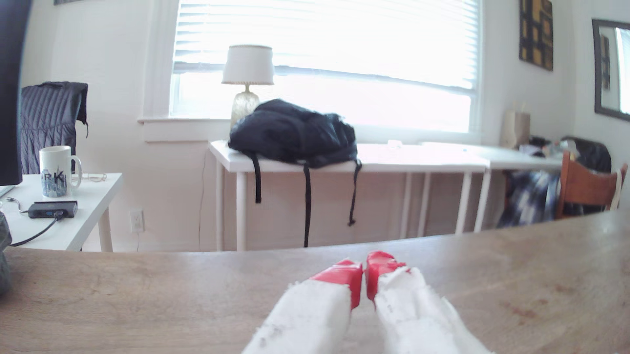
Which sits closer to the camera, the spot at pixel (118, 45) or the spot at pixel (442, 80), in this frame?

The spot at pixel (118, 45)

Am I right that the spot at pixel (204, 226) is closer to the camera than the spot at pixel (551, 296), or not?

No

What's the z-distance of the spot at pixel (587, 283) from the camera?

1.6ft

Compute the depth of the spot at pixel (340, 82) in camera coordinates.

6.3ft

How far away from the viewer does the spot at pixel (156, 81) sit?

5.1ft

